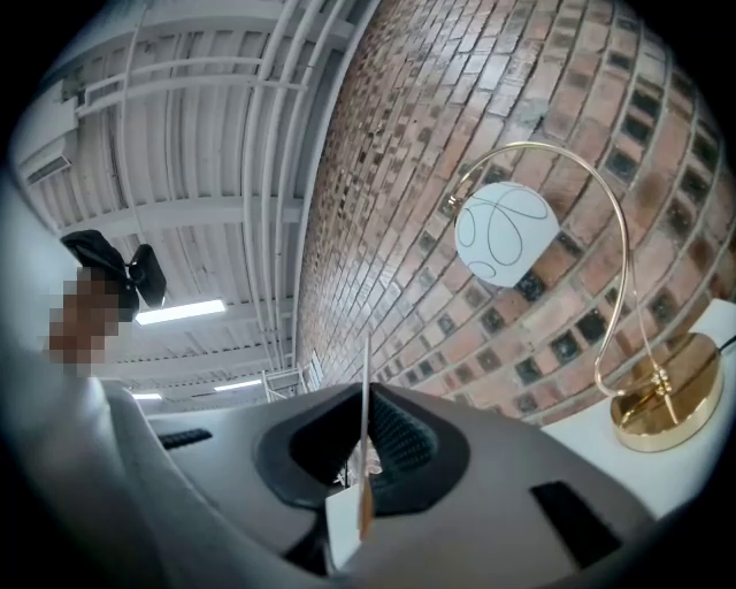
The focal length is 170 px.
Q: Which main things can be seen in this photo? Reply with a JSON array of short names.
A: ["lamp", "brick wall", "ceiling pipes", "ceiling lights", "gripper", "person wearing a headset", "white tabletop"]
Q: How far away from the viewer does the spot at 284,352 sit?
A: It's 148.1 inches away.
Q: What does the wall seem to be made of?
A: Brick and mortar
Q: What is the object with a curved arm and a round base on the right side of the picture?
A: It is a table lamp with a gold-coloured stand.
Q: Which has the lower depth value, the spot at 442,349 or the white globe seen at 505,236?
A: The white globe seen at 505,236, it seems.
